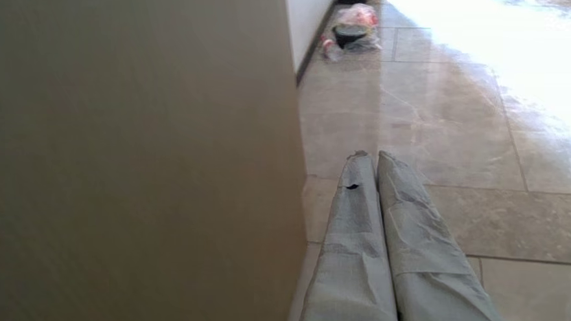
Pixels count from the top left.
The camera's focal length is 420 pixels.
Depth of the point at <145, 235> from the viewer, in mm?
The point at <145, 235> sits about 357 millimeters away.
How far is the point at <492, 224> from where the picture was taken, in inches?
39 inches, roughly.
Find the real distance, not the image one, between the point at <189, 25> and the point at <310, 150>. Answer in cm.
It's about 92 centimeters.
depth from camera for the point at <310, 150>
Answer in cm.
Its depth is about 132 centimeters.
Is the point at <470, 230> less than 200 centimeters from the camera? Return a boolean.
true
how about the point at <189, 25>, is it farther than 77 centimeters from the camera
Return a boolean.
false
